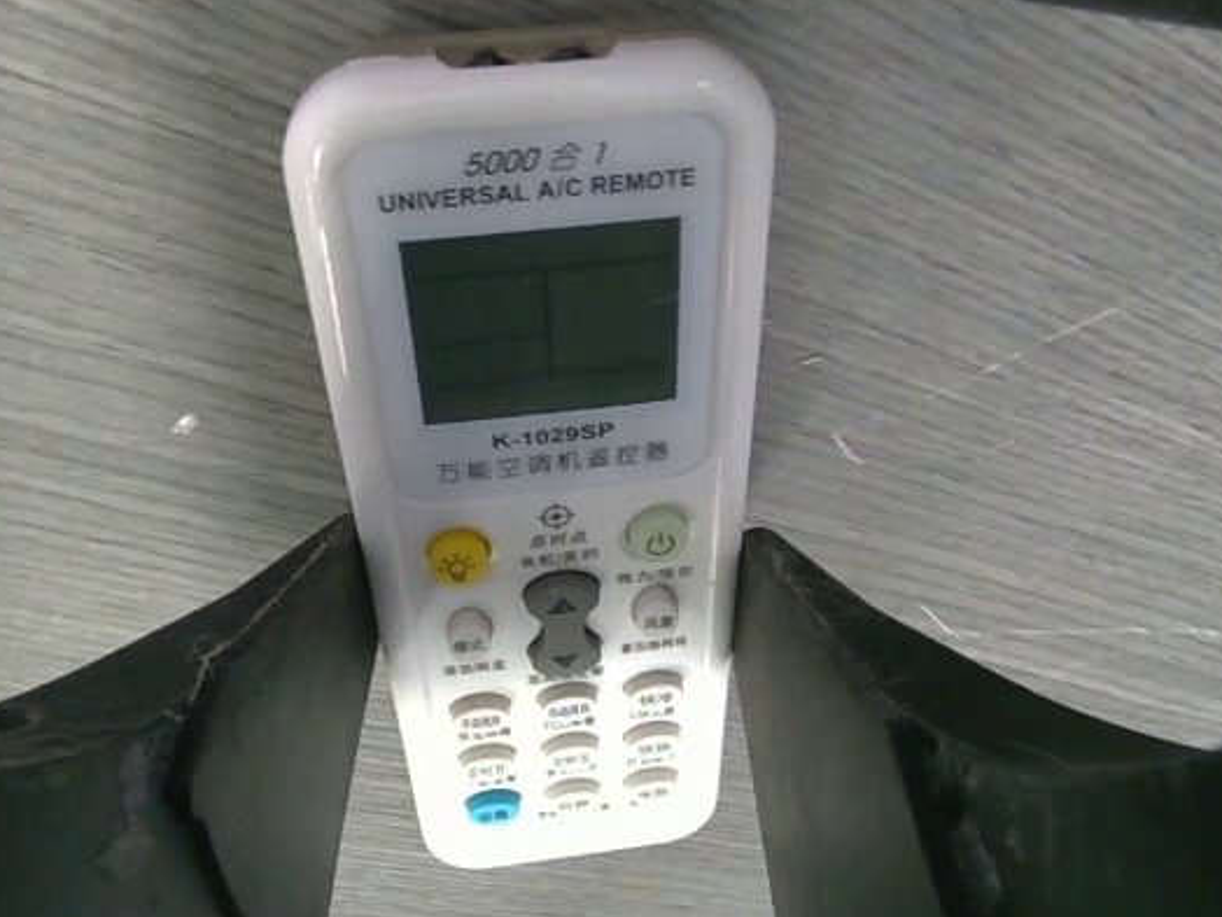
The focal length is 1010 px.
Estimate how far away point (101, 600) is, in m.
0.154
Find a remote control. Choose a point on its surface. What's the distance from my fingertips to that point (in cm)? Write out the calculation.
Where the fingertips would meet: pixel (551, 538), depth ≈ 14.9 cm
Remote control: pixel (528, 173), depth ≈ 9.7 cm
Ahead = object depth - fingertip depth = 9.7 - 14.9 = -5.2 cm
Right of the fingertips ≈ -0.1 cm
Down from the fingertips ≈ -4.1 cm
Straight-line distance = sqrt(ahead^2 + right^2 + down^2) = sqrt((-5.2)^2 + (-0.1)^2 + (-4.1)^2) = 6.6 cm
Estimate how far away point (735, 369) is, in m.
0.115
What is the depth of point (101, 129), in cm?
11.5
